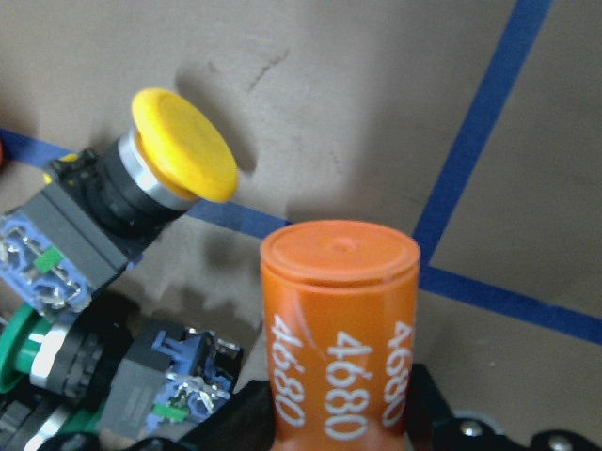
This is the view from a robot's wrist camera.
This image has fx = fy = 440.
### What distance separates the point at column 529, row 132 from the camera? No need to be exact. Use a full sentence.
From the lens, the point at column 529, row 132 is about 14 cm away.

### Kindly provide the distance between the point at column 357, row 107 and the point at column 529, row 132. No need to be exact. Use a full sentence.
Taking depth into account, the point at column 357, row 107 and the point at column 529, row 132 are 6 cm apart.

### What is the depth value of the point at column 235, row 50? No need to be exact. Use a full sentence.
The point at column 235, row 50 has a depth from the camera of 14 cm.

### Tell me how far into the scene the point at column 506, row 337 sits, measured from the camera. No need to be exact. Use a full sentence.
The point at column 506, row 337 lies at roughly 17 cm from the camera.

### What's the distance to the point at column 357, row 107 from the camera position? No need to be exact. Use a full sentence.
From the lens, the point at column 357, row 107 is about 14 cm away.

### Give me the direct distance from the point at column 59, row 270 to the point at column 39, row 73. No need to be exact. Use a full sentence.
The distance of the point at column 59, row 270 from the point at column 39, row 73 is about 7 cm.

